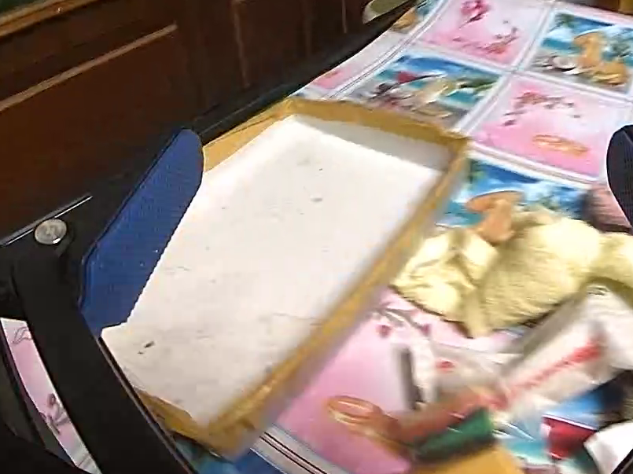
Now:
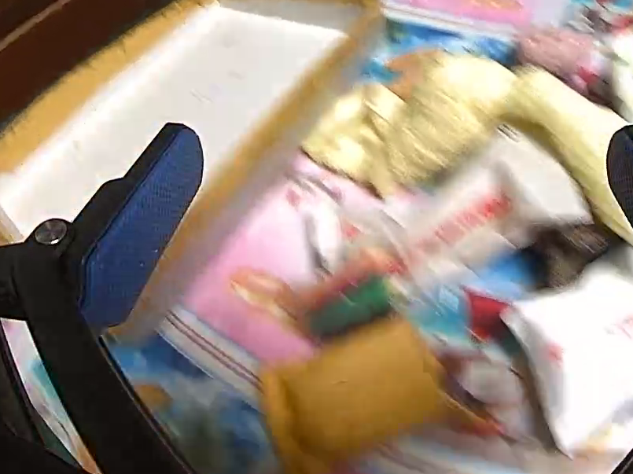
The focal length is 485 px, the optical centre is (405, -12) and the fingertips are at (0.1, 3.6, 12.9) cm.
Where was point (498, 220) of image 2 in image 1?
[588, 366]
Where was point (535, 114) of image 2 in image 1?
[624, 275]
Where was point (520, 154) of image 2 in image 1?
[610, 310]
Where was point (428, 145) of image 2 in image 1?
[524, 296]
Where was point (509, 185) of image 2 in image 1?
[603, 338]
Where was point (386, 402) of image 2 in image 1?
out of view
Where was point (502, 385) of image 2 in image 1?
out of view
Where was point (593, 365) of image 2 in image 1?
out of view
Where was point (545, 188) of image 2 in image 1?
out of view
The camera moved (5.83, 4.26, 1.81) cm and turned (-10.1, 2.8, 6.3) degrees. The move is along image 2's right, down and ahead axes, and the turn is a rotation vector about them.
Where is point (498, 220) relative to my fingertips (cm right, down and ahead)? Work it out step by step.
Same point in image 1: (588, 366)
Lens distortion: too large to triangulate
Estimated depth ≈ 18.1 cm
Right of the camera ≈ 3.8 cm
Down from the camera ≈ 9.6 cm
From the fingertips = (right, down, depth) − fingertips = (3.8, 9.6, 18.1) − (0.1, 3.6, 12.9) = (3.7, 6.0, 5.2) cm
Between the fingers? no
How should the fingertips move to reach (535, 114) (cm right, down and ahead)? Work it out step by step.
Same point in image 1: (624, 275)
Lens distortion: too large to triangulate
Estimated depth ≈ 20.6 cm
Right of the camera ≈ 5.8 cm
Down from the camera ≈ 5.6 cm
From the fingertips = (right, down, depth) − fingertips = (5.8, 5.6, 20.6) − (0.1, 3.6, 12.9) = (5.7, 2.0, 7.7) cm
Between the fingers? no
